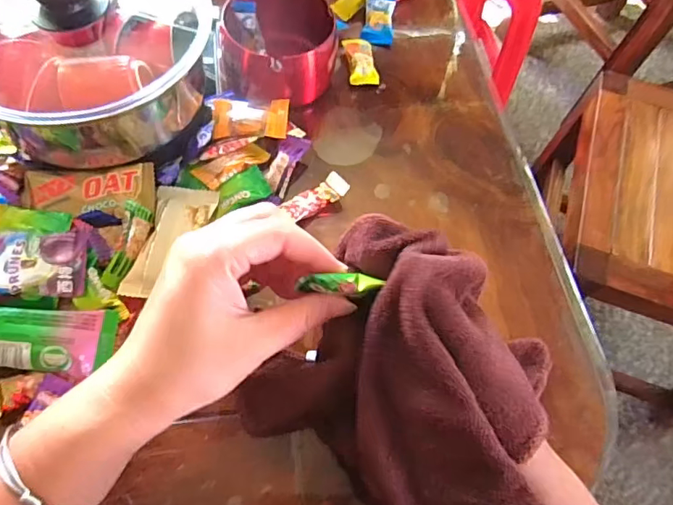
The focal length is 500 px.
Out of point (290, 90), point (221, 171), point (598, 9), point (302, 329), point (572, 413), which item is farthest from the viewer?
point (598, 9)

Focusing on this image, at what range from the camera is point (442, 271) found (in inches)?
9.29

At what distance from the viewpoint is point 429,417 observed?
0.227 metres

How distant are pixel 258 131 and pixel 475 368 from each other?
0.229m

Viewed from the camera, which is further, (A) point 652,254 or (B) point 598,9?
(B) point 598,9

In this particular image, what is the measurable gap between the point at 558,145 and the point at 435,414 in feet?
3.251

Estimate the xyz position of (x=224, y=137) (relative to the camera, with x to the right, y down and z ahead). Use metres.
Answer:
(-0.082, -0.084, 0.361)

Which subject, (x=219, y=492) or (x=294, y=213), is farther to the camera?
(x=294, y=213)

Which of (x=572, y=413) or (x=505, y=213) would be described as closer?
(x=572, y=413)

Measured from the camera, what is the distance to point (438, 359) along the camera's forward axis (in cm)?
22.1

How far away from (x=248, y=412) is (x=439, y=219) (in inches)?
7.46

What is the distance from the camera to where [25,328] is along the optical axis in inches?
10.26

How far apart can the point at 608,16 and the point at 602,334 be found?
1239 mm

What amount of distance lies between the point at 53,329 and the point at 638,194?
2.751 ft

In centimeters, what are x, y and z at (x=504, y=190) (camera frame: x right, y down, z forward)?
(12.3, -4.6, 37.7)

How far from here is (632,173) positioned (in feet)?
2.705

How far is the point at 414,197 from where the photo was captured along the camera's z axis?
14.43 inches

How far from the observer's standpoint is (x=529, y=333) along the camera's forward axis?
0.325 m

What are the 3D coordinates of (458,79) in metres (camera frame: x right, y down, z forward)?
(0.102, -0.145, 0.428)

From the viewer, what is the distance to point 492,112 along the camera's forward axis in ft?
1.353

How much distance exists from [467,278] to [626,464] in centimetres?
102.8

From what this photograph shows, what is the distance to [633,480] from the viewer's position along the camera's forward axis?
1.026 m

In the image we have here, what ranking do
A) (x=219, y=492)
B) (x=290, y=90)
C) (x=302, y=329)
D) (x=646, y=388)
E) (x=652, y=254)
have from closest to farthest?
1. (x=302, y=329)
2. (x=219, y=492)
3. (x=290, y=90)
4. (x=652, y=254)
5. (x=646, y=388)
